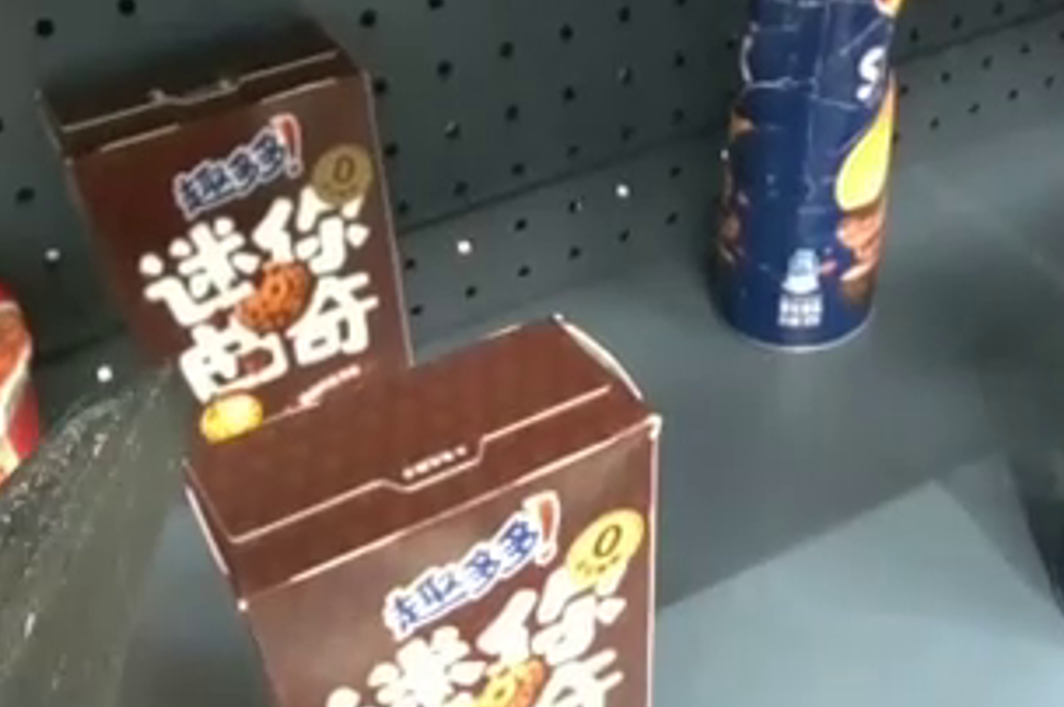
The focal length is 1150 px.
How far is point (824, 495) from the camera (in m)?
0.413
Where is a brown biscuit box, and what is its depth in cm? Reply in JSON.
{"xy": [428, 512], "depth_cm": 21.3}
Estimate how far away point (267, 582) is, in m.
0.203
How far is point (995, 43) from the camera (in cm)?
51.3
